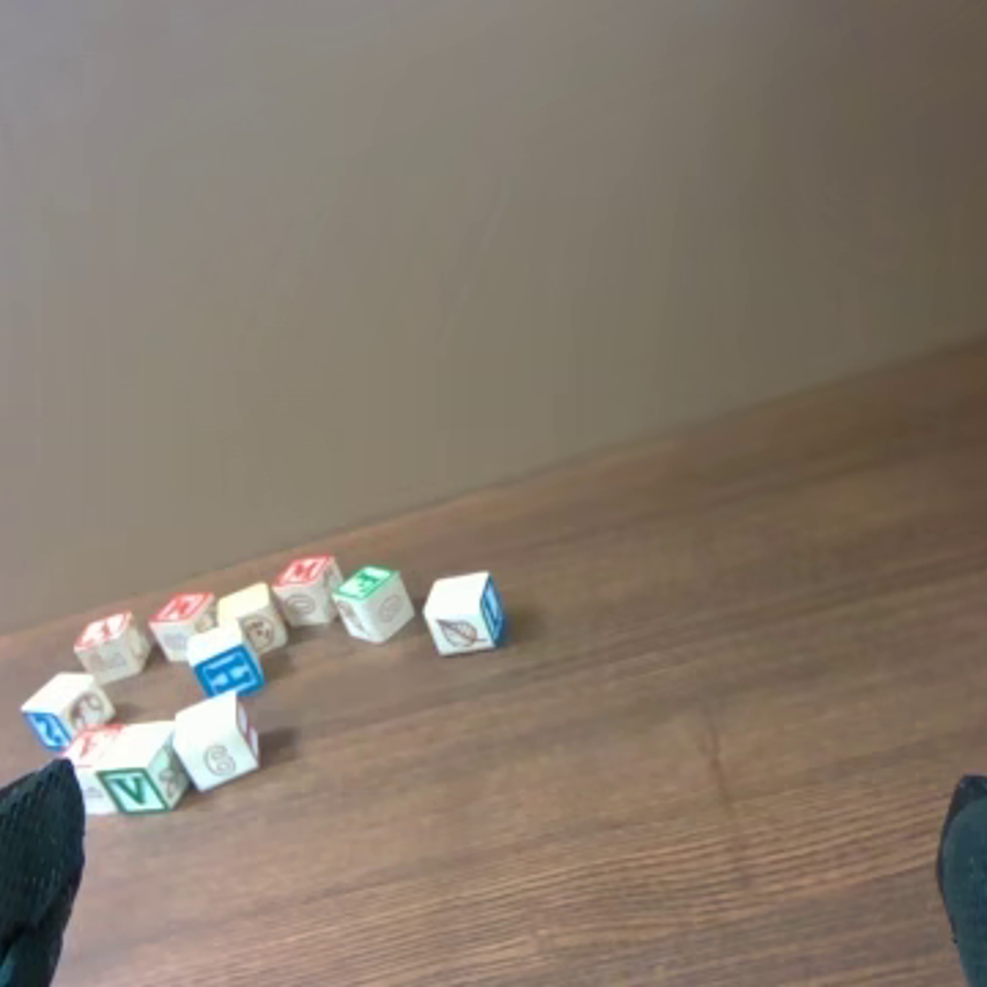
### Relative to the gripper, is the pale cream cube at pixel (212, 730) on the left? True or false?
true

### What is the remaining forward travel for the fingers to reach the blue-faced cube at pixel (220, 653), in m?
roughly 0.329 m

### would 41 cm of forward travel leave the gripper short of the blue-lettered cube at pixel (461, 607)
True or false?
false

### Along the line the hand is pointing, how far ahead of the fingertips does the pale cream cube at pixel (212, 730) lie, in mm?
roughly 257 mm

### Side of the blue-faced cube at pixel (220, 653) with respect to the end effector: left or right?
left

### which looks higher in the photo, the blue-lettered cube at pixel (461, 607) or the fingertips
the blue-lettered cube at pixel (461, 607)

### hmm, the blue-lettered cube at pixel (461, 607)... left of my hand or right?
left

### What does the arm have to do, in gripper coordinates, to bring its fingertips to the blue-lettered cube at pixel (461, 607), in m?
left: 0.028 m, down: 0.168 m and forward: 0.312 m

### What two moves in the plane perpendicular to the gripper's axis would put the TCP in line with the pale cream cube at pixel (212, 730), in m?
left: 0.141 m and down: 0.202 m

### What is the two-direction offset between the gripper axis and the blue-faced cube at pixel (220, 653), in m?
left: 0.160 m and down: 0.209 m

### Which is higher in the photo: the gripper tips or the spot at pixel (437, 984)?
the gripper tips

